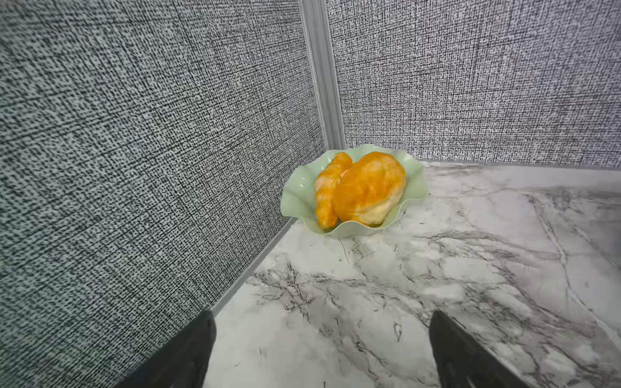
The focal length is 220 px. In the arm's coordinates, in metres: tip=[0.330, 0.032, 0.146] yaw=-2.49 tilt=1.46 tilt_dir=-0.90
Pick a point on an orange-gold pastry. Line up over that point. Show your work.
Orange-gold pastry: at (363, 188)
Spot straight below the gripper: below the picture
Offset right in the picture ~ 0.048 m
Offset up in the picture ~ 0.178 m
Picture right, in the arm's axes = (cos(yaw), sin(yaw)) = (cos(-2.49), sin(-2.49)) = (-0.795, -0.606)
Picture up, in the arm's axes = (-sin(yaw), cos(yaw)) = (0.606, -0.795)
Move = offset right * picture right + offset up * picture up = 0.048 * (-0.795, -0.606) + 0.178 * (0.606, -0.795) = (0.070, -0.171) m
New position = tip + move = (0.330, 0.032) + (0.070, -0.171) = (0.400, -0.139) m
Length of the move = sqrt(0.070**2 + (-0.171)**2) = 0.185 m
Lined up before moving (within 0.02 m)? 0.185 >= 0.02, so no
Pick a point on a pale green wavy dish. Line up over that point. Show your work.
Pale green wavy dish: at (295, 201)
Spot straight below the gripper: below the picture
Offset right in the picture ~ -0.051 m
Offset up in the picture ~ 0.230 m
Picture right, in the arm's axes = (cos(yaw), sin(yaw)) = (cos(-2.49), sin(-2.49)) = (-0.795, -0.606)
Picture up, in the arm's axes = (-sin(yaw), cos(yaw)) = (0.606, -0.795)
Move = offset right * picture right + offset up * picture up = -0.051 * (-0.795, -0.606) + 0.230 * (0.606, -0.795) = (0.180, -0.152) m
New position = tip + move = (0.330, 0.032) + (0.180, -0.152) = (0.510, -0.120) m
Length of the move = sqrt(0.180**2 + (-0.152)**2) = 0.236 m
Lined up before moving (within 0.02 m)? 0.236 >= 0.02, so no
